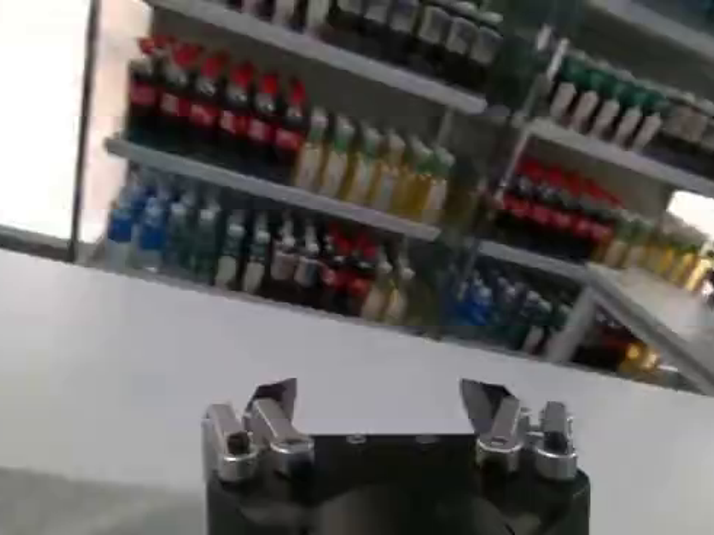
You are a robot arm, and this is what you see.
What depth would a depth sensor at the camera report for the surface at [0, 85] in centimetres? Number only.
166
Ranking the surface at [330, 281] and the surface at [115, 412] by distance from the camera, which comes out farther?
surface at [330, 281]
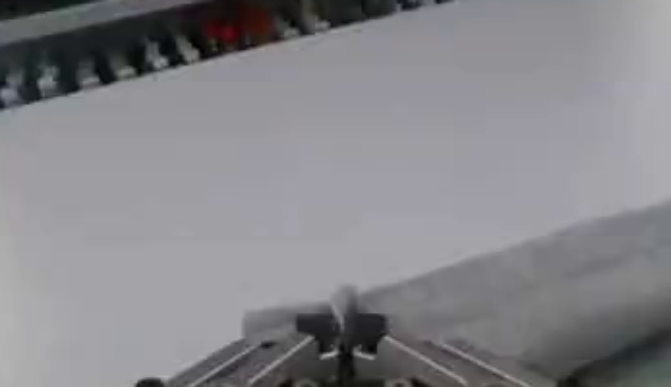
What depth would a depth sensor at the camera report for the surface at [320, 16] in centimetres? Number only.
150
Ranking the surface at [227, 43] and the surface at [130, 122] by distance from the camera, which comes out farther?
surface at [227, 43]
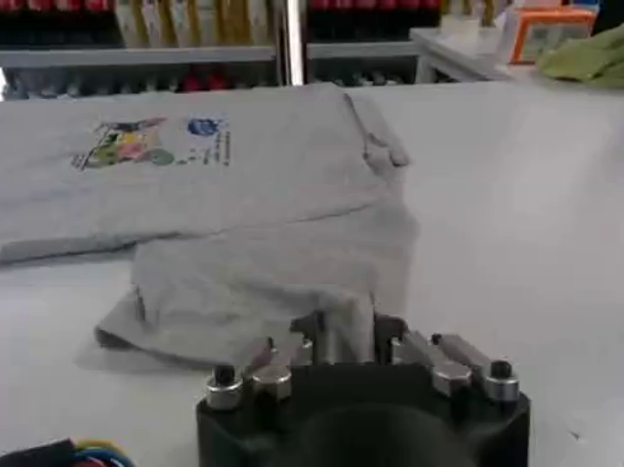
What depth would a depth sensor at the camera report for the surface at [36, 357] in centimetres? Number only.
19
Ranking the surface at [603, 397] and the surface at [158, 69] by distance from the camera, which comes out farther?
surface at [158, 69]
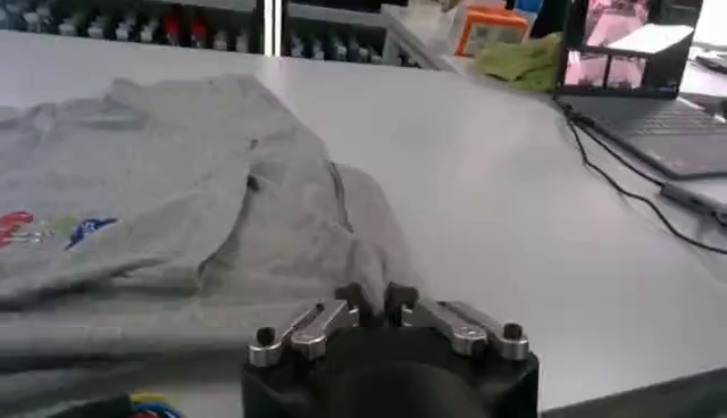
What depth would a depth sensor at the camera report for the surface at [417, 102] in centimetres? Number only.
57
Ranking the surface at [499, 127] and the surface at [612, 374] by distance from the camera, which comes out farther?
surface at [499, 127]
